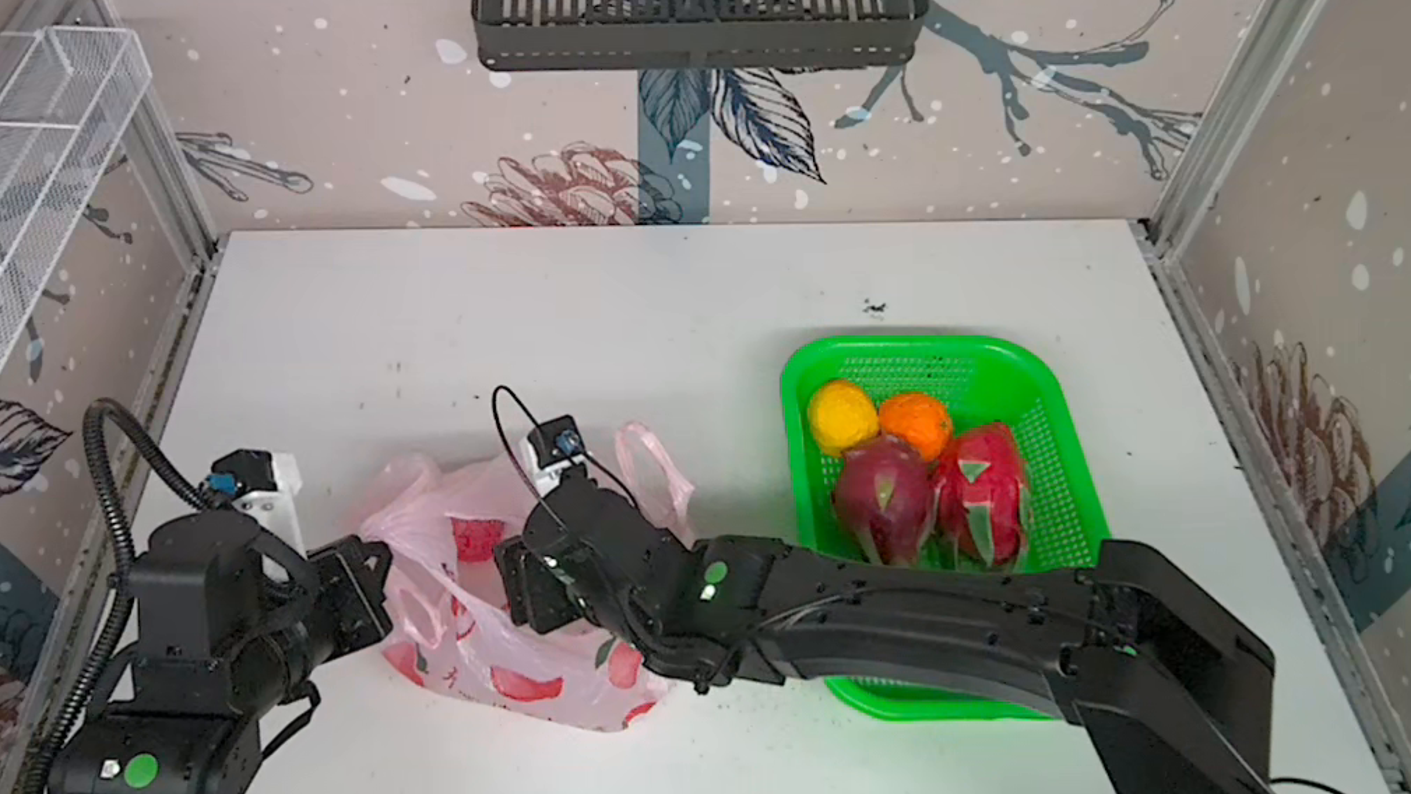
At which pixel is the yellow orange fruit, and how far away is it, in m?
(843, 418), 0.990 m
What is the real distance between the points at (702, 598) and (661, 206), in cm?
73.2
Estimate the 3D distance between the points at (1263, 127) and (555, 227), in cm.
81.8
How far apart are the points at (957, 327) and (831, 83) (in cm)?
31.5
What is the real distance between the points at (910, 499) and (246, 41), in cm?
83.4
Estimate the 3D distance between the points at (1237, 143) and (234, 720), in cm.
117.1
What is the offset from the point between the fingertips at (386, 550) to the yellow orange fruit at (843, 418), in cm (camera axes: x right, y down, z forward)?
38.7, -7.3, 24.3
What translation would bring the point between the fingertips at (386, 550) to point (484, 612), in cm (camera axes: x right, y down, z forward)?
7.2, 4.6, 0.0
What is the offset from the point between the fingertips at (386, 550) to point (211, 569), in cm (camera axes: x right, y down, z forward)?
-3.8, -3.9, -21.8
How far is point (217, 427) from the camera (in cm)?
107.9
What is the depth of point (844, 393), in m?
1.00
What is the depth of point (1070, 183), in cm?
124.4
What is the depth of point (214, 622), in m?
0.53
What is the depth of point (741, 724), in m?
0.87
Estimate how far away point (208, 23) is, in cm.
108.4
